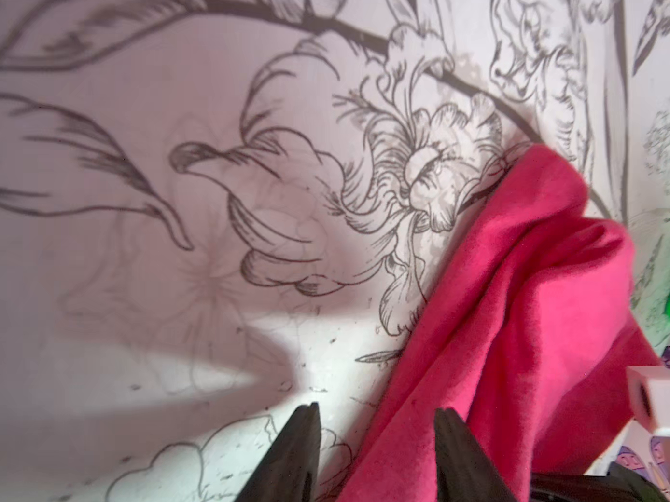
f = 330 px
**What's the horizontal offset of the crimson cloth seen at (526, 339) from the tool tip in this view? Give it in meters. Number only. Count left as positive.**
-0.052

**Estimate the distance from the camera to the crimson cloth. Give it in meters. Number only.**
0.115

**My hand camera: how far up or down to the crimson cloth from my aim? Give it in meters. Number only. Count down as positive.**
-0.007

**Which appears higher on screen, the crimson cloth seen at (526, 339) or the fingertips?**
the crimson cloth seen at (526, 339)

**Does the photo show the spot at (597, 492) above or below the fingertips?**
below

